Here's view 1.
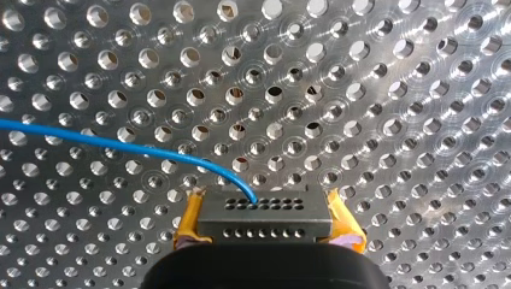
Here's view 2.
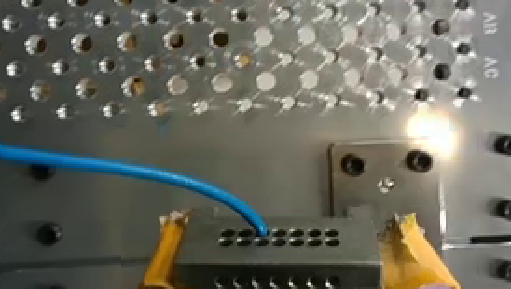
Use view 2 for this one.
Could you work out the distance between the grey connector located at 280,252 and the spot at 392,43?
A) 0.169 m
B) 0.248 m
A

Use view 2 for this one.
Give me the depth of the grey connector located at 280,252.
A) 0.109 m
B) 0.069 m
A

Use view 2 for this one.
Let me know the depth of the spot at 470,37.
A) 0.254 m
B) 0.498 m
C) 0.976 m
A

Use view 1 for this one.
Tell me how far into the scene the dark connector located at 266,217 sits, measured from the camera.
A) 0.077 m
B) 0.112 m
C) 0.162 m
B

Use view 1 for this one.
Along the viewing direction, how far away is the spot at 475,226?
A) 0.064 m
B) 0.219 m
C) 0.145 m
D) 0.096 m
B

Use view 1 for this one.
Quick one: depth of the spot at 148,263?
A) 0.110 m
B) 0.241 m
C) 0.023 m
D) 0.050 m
B

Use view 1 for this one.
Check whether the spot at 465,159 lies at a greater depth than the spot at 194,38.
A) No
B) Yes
B

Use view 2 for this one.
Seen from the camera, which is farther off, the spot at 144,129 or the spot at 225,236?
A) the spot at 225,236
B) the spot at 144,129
B

